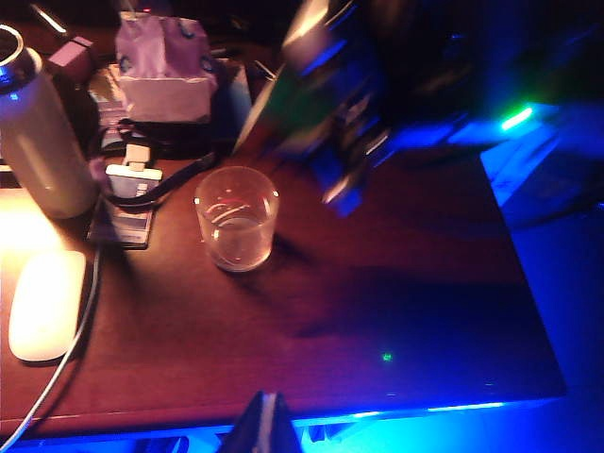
Is the tool tip left of the white computer mouse seen at (44, 309)? Yes or no? -> No
